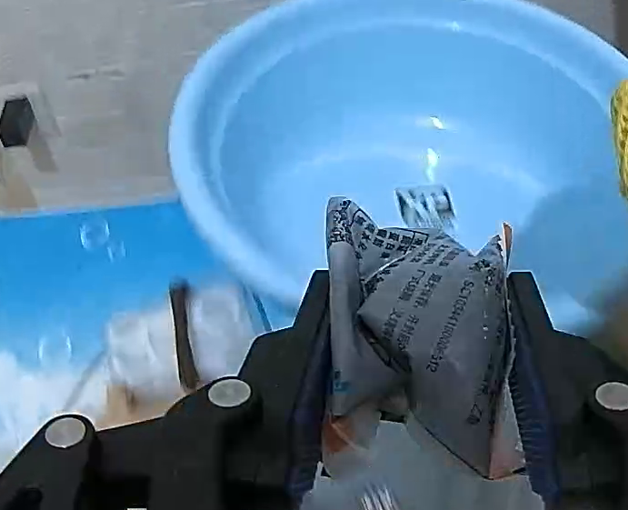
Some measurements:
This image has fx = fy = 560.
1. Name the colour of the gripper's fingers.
The gripper's fingers are black.
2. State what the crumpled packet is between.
The two gripper fingers
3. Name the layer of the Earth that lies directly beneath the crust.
The mantle
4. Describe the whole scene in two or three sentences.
A black two-fingered gripper holds a crumpled, printed packet in front of a large round plastic tub. A small item with dark and light markings lies inside the tub. To the left are a pale surface, a blue and white area with bubble shapes, and a blurry whitish object with a dark strip across it.
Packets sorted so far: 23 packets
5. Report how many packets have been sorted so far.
23 packets
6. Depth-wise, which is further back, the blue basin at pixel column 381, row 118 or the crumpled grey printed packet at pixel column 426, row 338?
The blue basin
